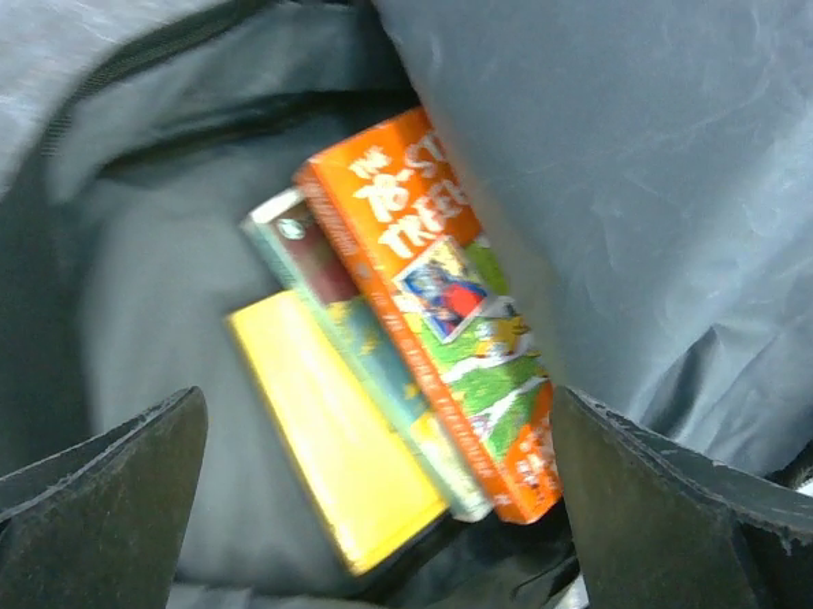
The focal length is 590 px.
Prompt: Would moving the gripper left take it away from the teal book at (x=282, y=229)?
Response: No.

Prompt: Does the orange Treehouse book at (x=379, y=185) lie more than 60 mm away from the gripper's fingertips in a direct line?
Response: Yes.

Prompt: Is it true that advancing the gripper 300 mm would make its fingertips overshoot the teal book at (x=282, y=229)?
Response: Yes.

